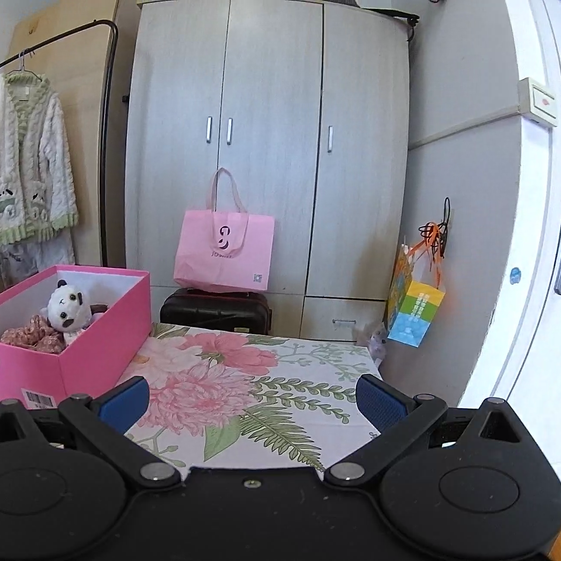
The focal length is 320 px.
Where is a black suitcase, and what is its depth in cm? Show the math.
Pixel: (215, 309)
Endpoints: (163, 304), (271, 314)
Size in the image = √((271 − 163)² + (314 − 304)²) = 108 px
Physical size ≈ 36.1 cm
Depth = focal length × physical size ÷ size in the image = 320 × 36.1 ÷ 108 = 107.0 cm
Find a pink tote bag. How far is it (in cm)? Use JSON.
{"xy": [224, 253], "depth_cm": 104.4}
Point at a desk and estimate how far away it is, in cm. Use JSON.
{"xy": [247, 380], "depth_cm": 44.9}
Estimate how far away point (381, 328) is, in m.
1.198
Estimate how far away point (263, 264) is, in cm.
103.3
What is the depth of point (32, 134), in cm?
85.9
